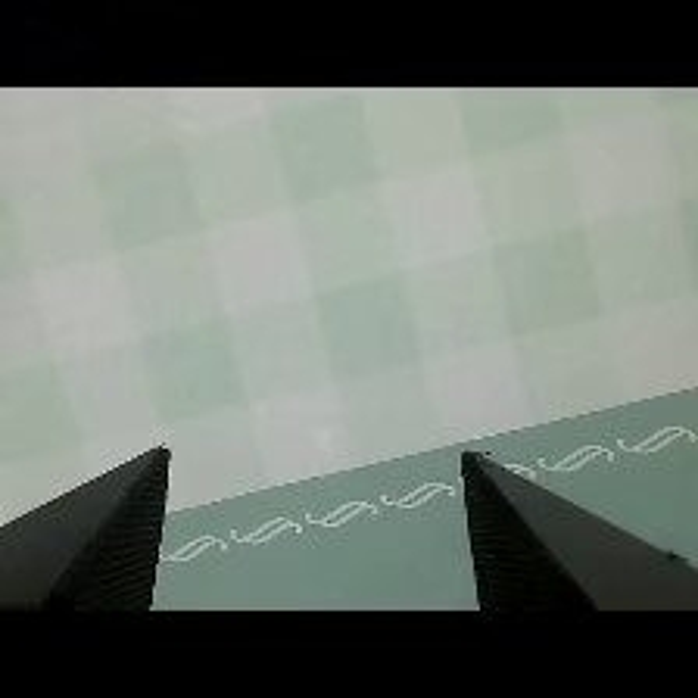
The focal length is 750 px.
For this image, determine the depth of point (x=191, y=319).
12.8 inches.
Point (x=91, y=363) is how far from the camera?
12.9 inches.
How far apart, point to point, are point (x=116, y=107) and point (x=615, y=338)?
9.2 inches.
